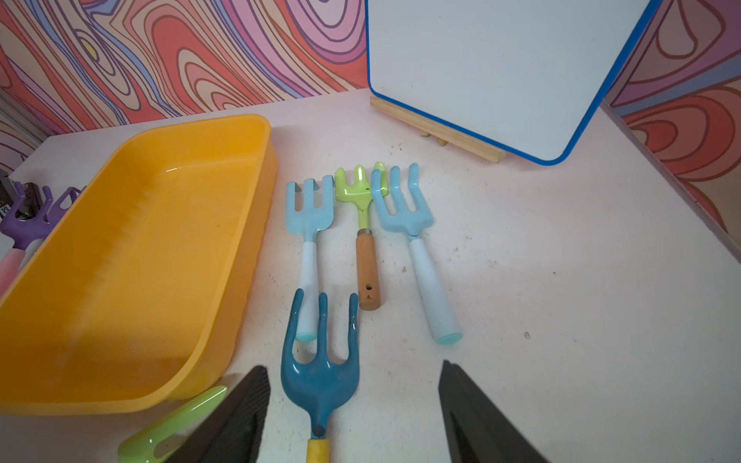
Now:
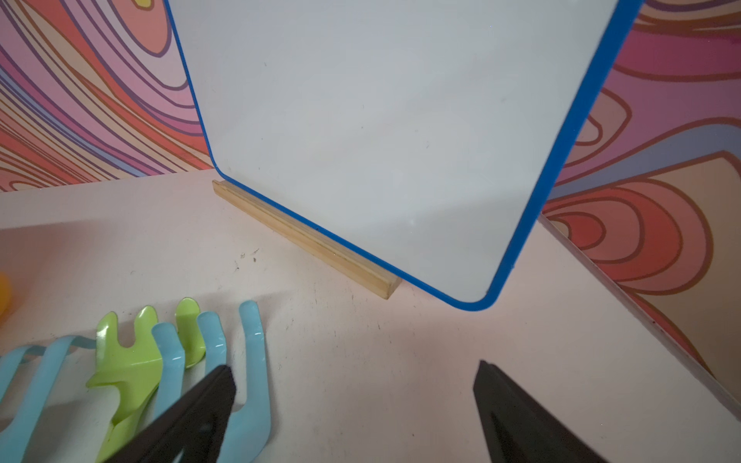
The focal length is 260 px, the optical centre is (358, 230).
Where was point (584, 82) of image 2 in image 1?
[630, 33]
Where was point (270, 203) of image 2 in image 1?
[414, 111]
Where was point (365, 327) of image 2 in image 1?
[476, 184]
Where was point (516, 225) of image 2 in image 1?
[585, 109]
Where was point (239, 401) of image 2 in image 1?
[411, 210]
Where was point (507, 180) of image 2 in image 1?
[584, 84]
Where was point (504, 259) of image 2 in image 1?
[575, 130]
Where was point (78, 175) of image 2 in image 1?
[261, 98]
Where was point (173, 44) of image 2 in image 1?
out of view
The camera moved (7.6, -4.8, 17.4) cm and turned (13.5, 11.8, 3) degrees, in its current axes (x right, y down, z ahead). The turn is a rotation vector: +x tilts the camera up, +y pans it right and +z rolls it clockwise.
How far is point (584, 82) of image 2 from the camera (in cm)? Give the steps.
Same point in image 1: (630, 33)
Lens distortion: small, but non-square pixels can throw off triangulation
Depth: about 8.7 cm
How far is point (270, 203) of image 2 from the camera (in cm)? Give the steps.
Same point in image 1: (414, 111)
Lens distortion: small, but non-square pixels can throw off triangulation
Depth: about 24.7 cm
